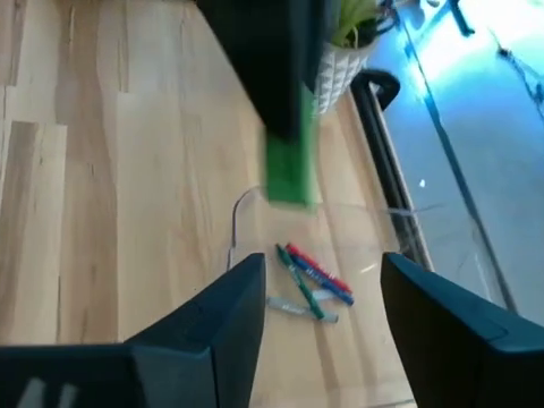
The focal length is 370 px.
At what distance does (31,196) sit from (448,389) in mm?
359

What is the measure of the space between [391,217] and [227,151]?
22.8 cm

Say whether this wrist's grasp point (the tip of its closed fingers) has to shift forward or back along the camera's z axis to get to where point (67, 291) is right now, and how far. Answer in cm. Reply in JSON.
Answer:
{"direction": "forward", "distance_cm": 20.1}

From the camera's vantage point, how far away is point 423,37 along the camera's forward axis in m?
2.509

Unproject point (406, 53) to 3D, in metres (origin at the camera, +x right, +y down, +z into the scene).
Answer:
(0.865, -0.965, 2.312)

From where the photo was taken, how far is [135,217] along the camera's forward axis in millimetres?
356

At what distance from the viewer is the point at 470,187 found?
6.428 ft

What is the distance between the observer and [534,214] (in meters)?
2.056

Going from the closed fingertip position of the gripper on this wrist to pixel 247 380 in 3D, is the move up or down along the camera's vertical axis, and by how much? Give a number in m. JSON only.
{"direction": "down", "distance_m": 0.020}

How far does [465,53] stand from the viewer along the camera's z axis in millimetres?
2603

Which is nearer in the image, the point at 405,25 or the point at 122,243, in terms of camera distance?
the point at 122,243

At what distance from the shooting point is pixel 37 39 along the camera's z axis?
39.8 cm

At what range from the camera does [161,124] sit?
409 mm

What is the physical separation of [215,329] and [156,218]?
0.317 m

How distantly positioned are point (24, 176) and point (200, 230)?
160 mm

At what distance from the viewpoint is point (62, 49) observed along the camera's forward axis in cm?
40.3

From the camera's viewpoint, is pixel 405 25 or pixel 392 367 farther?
pixel 405 25

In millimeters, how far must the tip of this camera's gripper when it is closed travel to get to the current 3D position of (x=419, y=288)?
33

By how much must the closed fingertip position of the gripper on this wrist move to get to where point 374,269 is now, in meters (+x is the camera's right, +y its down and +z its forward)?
(0.105, 0.058, 0.322)

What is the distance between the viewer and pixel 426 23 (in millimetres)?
2625

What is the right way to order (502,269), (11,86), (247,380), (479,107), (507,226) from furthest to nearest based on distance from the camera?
(479,107) → (507,226) → (502,269) → (11,86) → (247,380)

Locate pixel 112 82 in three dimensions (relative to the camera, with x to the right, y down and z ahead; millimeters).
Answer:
(-172, -132, 409)

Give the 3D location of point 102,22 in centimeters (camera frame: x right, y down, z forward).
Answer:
(-19.6, -21.1, 43.8)

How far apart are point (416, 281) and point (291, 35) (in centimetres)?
8.4

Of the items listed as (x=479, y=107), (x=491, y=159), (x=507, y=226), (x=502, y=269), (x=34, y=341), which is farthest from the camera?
(x=479, y=107)

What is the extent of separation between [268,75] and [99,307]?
268 mm

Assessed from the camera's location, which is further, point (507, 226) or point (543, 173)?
point (543, 173)
